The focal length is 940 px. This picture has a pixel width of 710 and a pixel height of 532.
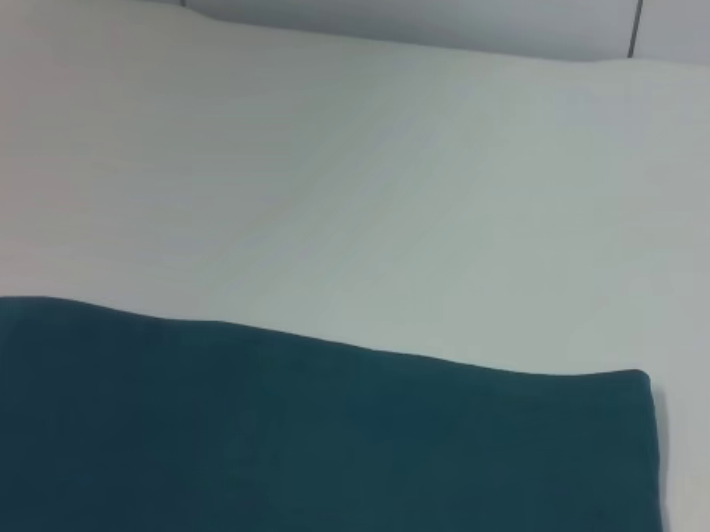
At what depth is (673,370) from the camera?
0.445 metres

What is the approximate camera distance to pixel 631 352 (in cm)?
45.7

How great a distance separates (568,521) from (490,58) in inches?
19.32

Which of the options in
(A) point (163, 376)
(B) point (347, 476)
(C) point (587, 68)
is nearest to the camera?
(B) point (347, 476)

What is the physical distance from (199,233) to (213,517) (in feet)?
0.688

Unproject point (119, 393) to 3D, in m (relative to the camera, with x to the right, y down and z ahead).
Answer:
(-0.105, 0.057, 0.429)

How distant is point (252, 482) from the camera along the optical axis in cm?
38.5

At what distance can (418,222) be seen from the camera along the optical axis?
0.557m

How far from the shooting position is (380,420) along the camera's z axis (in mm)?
415

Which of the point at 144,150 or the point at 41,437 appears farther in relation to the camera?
the point at 144,150

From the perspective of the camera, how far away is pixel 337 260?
0.522 m

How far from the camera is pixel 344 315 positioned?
47.9cm

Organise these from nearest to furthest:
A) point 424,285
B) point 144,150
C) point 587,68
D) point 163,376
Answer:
point 163,376
point 424,285
point 144,150
point 587,68

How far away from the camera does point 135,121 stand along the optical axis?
2.171ft

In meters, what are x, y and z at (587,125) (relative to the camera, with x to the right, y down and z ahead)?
(0.166, -0.100, 0.671)

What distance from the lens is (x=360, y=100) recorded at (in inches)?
27.57

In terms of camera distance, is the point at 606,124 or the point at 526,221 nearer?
the point at 526,221

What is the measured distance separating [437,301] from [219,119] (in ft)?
0.839

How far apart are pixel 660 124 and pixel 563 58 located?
0.136m

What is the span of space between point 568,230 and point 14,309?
30.4 cm

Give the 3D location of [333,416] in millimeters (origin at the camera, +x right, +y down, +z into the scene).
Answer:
(-9, 66, 416)

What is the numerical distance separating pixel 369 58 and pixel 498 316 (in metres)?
0.355
